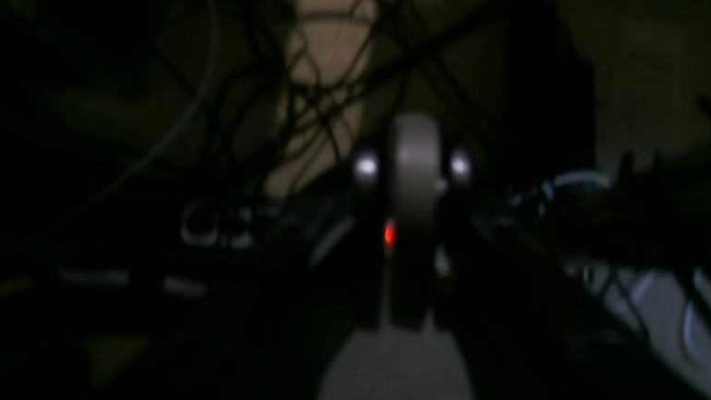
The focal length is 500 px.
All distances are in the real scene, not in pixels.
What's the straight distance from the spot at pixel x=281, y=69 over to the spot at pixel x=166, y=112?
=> Roughly 18.1 cm in a straight line.
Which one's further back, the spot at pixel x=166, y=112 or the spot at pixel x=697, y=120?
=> The spot at pixel x=166, y=112 is further away.
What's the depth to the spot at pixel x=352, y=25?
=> Its depth is about 75.8 cm.
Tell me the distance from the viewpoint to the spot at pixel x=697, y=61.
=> The spot at pixel x=697, y=61 sits about 67.4 cm away.
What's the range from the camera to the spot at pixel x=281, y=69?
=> Roughly 75.9 cm from the viewpoint.
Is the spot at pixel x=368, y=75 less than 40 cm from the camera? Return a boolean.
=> False
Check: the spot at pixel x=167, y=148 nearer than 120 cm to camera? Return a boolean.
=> True
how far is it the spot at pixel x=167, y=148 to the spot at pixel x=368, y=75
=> approx 31.2 cm
